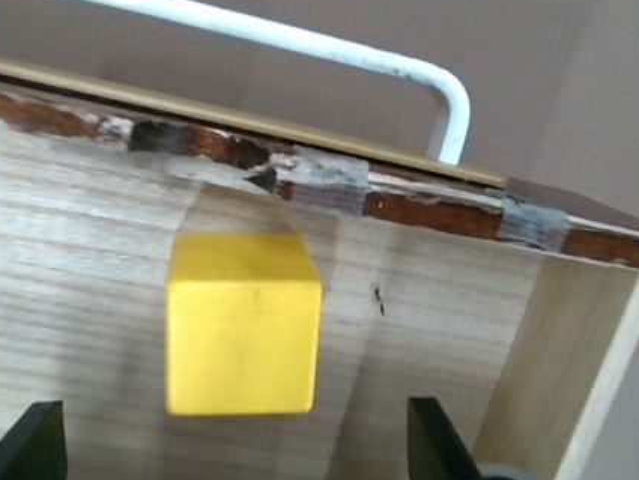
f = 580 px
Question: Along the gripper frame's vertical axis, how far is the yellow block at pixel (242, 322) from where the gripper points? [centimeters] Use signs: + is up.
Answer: 2

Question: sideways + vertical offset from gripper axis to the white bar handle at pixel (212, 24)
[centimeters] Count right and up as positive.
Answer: (-1, 11)

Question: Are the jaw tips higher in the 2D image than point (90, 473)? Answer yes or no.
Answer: Yes

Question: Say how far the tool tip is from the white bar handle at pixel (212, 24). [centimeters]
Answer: 11

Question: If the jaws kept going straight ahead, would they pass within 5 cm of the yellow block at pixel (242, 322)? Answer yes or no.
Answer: Yes

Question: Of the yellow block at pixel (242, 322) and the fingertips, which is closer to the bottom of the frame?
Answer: The fingertips

